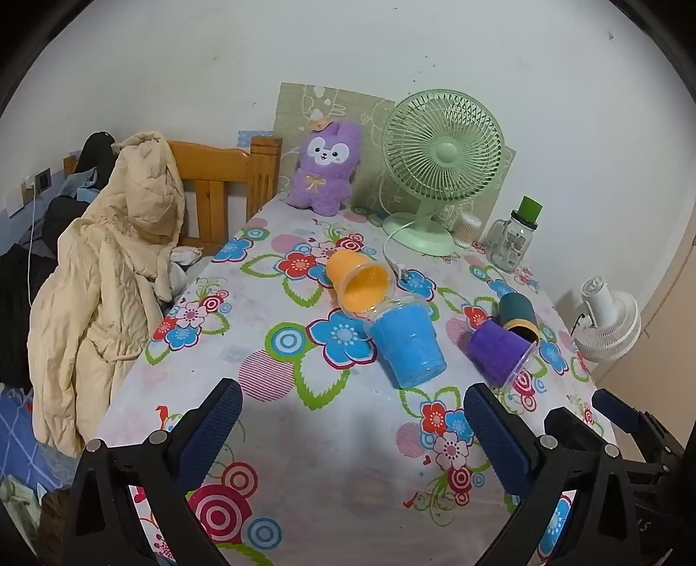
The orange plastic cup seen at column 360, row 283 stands 6.7 cm high.
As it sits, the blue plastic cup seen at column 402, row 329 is 6.9 cm tall.
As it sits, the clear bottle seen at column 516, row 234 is 17.6 cm tall.
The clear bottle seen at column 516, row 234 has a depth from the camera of 51.3 cm.
